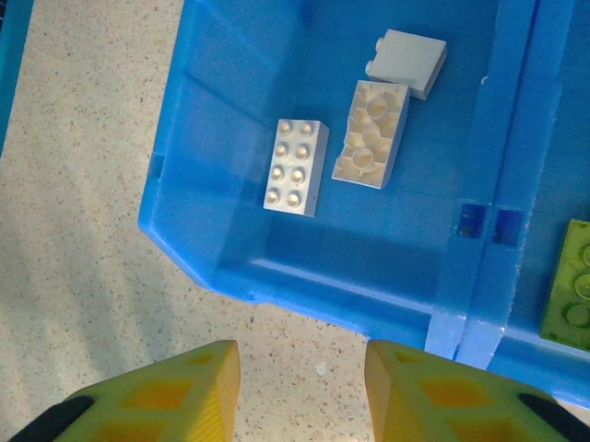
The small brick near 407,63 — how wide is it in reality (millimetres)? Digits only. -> 44
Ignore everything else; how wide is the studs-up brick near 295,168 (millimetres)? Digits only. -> 36
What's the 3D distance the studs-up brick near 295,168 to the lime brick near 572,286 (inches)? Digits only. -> 6.7
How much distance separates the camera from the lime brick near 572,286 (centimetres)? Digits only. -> 18.4
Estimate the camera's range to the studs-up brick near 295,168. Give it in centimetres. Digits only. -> 24.4
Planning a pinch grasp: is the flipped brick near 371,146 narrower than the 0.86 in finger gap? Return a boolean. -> false
